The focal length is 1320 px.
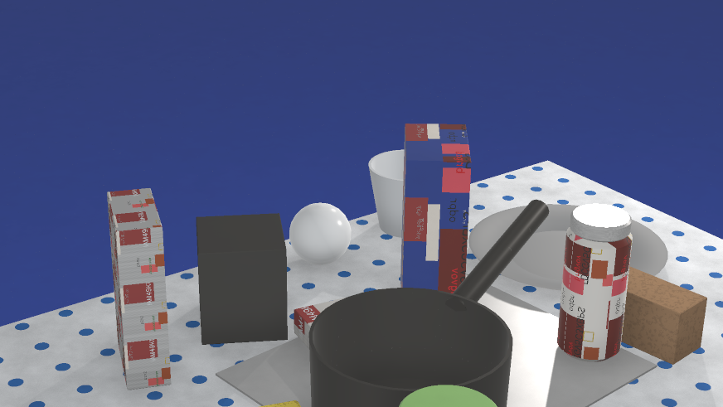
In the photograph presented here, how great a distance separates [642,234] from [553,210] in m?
0.11

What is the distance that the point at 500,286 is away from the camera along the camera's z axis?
54.67 inches

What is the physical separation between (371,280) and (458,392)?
0.41m

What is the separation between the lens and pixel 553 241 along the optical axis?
58.21 inches

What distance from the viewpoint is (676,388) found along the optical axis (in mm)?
1212

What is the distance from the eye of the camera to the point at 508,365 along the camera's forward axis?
1079 mm

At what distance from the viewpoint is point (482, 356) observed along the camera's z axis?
3.808 feet

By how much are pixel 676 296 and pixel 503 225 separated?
0.28m

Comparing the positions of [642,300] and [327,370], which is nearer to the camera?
[327,370]

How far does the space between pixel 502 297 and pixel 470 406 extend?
0.39 meters

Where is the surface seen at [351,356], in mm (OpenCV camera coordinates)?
(-9, 137, 1182)

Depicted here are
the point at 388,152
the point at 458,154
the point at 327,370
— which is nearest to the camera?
the point at 327,370

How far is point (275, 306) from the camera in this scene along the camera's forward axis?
4.148 feet

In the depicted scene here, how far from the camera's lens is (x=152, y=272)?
115.4 cm

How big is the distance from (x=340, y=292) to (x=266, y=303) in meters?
0.13

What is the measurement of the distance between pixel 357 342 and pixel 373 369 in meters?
0.04

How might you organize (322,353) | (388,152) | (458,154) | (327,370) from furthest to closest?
1. (388,152)
2. (458,154)
3. (322,353)
4. (327,370)

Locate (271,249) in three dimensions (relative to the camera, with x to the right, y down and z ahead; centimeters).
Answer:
(-8.5, 4.3, 124.1)

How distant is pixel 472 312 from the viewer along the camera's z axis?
1158 millimetres

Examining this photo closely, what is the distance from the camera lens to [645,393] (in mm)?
1204

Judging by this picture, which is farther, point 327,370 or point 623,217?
point 623,217

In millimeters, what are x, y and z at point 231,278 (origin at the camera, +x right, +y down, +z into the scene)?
(-123, 70, 1245)

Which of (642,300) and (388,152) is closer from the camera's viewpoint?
(642,300)
